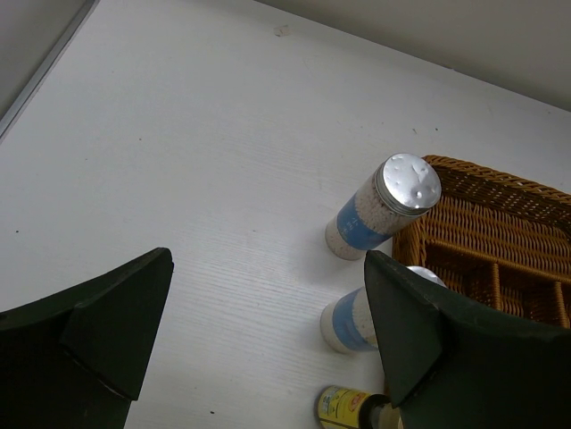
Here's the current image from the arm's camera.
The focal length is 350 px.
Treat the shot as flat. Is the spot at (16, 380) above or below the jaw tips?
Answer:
below
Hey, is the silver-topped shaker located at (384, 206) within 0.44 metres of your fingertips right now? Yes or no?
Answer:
yes
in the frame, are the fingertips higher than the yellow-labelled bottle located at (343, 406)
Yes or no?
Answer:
yes
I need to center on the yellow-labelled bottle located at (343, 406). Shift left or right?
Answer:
right
